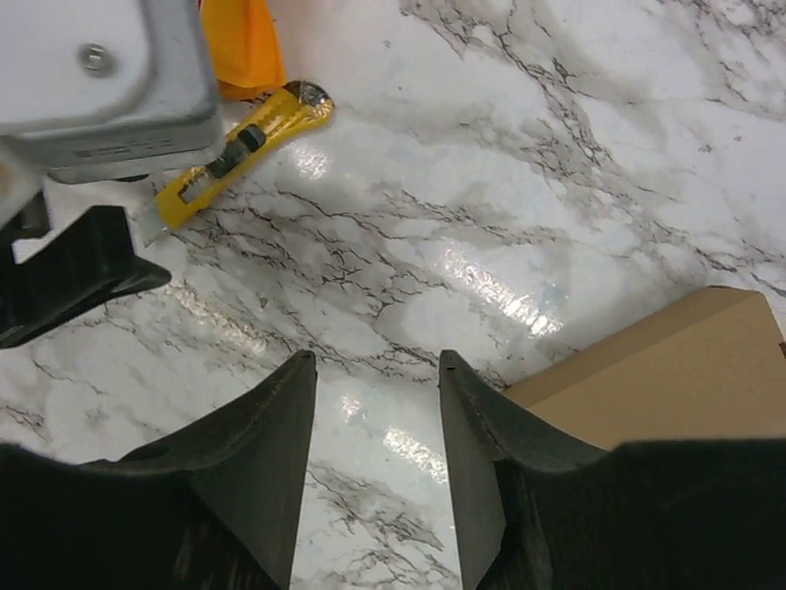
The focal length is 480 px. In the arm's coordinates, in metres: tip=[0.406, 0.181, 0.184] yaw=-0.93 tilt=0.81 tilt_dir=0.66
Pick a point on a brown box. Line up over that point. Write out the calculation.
Brown box: at (696, 371)
Going straight down, the gripper lands at: (390, 311)
Gap right in the image ≈ 0.171 m
Gap up in the image ≈ -0.029 m
Image right, in the arm's axes = (cos(yaw), sin(yaw)) = (cos(-0.93), sin(-0.93)) = (0.598, -0.802)
Image up, in the arm's axes = (-sin(yaw), cos(yaw)) = (0.802, 0.598)
Move = gap right * image right + gap up * image up = 0.171 * (0.598, -0.802) + (-0.029) * (0.802, 0.598) = (0.079, -0.154) m
New position = tip + move = (0.406, 0.181) + (0.079, -0.154) = (0.485, 0.027) m
Length of the move = sqrt(0.079^2 + (-0.154)^2) = 0.173 m
Lined up already (within 0.02 m)? 0.173 >= 0.02, so no
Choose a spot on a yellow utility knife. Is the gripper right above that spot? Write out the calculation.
Yellow utility knife: at (299, 107)
Going straight down, the gripper lands at: (390, 311)
Gap right in the image ≈ -0.055 m
Gap up in the image ≈ 0.127 m
Image right, in the arm's axes = (cos(yaw), sin(yaw)) = (cos(-0.93), sin(-0.93)) = (0.598, -0.802)
Image up, in the arm's axes = (-sin(yaw), cos(yaw)) = (0.802, 0.598)
Move = gap right * image right + gap up * image up = -0.055 * (0.598, -0.802) + 0.127 * (0.802, 0.598) = (0.069, 0.120) m
New position = tip + move = (0.406, 0.181) + (0.069, 0.120) = (0.475, 0.301) m
Length of the move = sqrt(0.069^2 + 0.120^2) = 0.138 m
Lined up (within 0.02 m)? 0.138 >= 0.02, so no
